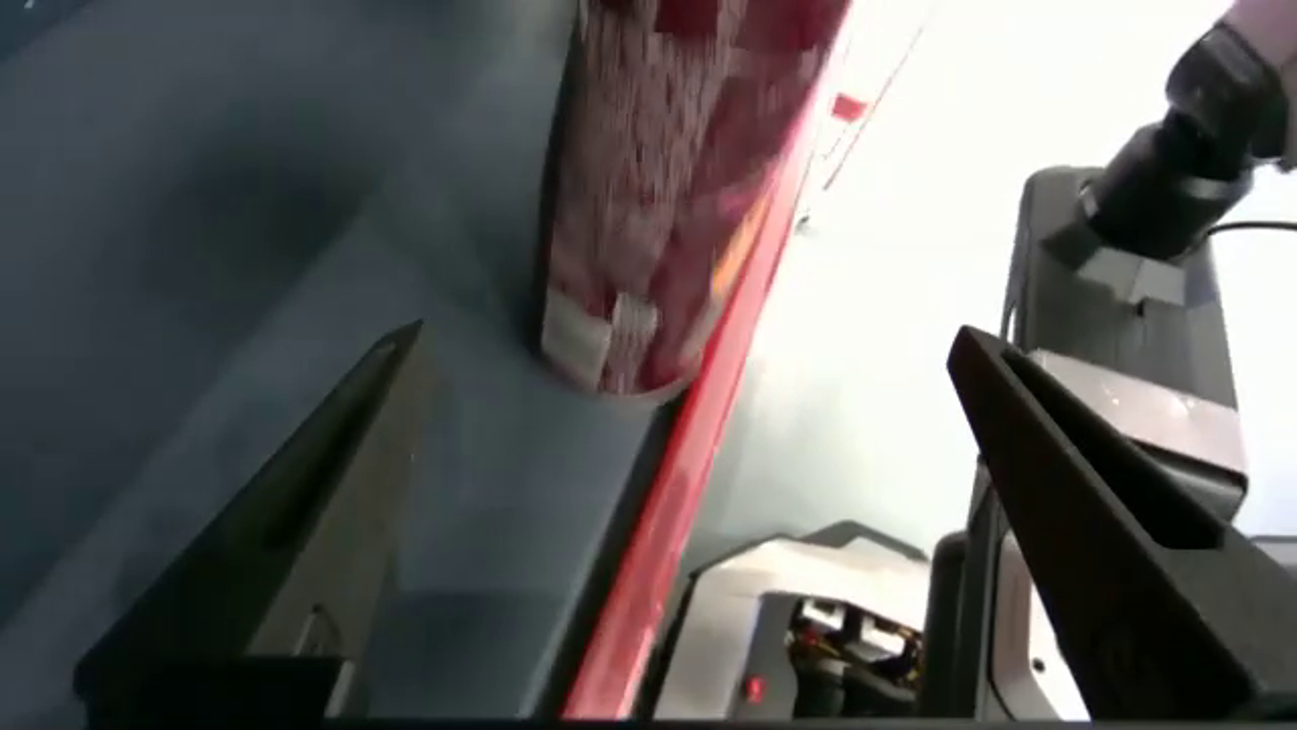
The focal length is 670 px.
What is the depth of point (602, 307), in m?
0.203
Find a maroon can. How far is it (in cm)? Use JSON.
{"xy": [696, 69], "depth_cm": 13.6}
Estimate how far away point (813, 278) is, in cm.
152.4
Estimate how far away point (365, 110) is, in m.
0.274
